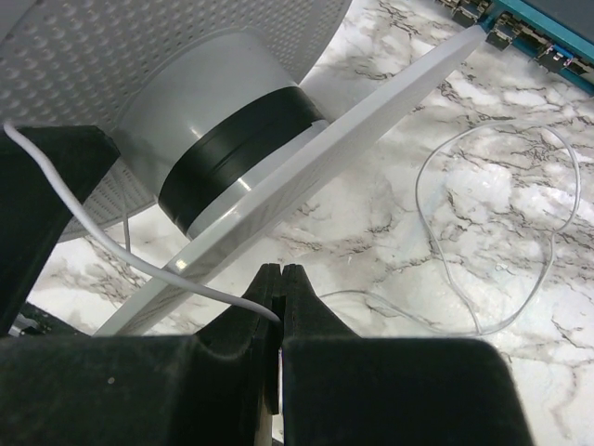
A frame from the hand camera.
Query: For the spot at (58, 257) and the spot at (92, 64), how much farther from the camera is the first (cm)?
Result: 22.6 cm
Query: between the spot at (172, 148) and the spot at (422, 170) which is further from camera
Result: The spot at (422, 170)
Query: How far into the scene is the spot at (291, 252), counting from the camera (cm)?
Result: 27.6 cm
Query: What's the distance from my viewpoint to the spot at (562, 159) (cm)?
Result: 22.7 cm
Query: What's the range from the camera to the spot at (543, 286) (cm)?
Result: 24.4 cm
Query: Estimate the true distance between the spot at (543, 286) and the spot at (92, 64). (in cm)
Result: 27.8 cm
